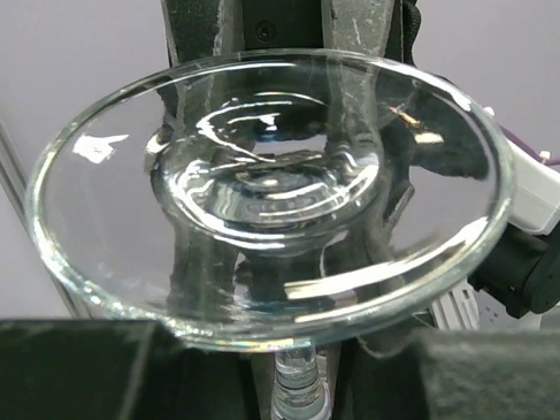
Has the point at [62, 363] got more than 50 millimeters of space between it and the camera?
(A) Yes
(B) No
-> (B) No
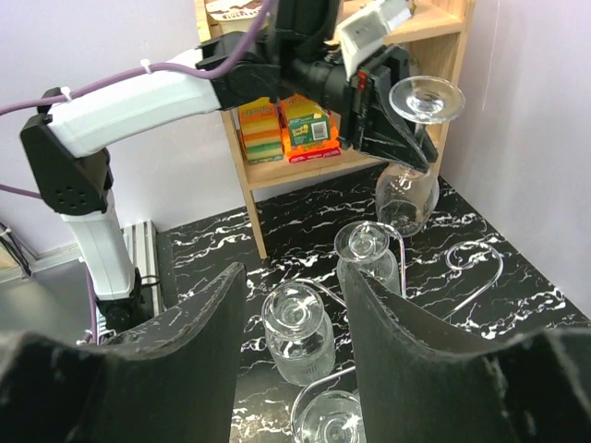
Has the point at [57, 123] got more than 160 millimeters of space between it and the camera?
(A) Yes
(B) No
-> (A) Yes
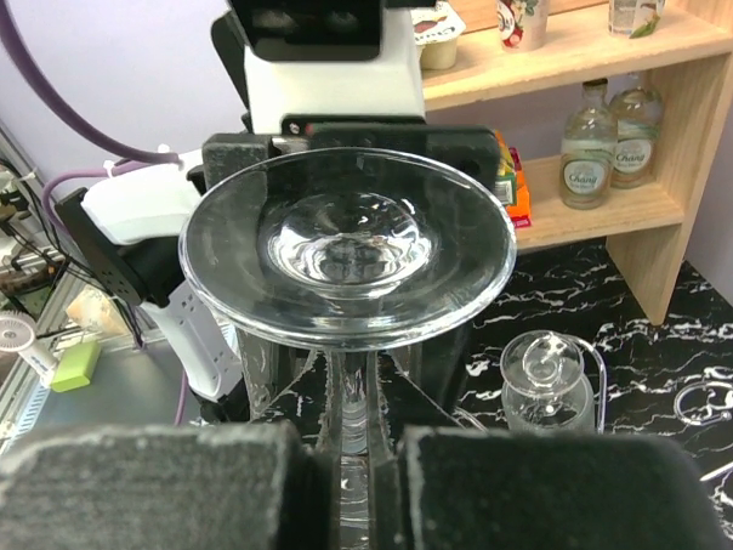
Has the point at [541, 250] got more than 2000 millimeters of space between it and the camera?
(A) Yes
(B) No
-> (B) No
